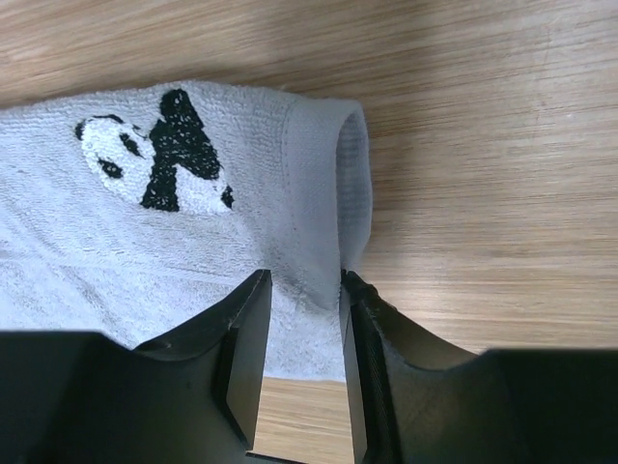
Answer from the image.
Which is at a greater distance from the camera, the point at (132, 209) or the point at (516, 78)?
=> The point at (132, 209).
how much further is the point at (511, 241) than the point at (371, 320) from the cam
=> Just about 36 mm.
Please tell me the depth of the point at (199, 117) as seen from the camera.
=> It's about 116 mm away.
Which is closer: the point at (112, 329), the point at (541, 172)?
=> That would be the point at (541, 172).
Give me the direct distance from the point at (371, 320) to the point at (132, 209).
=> About 110 mm apart.
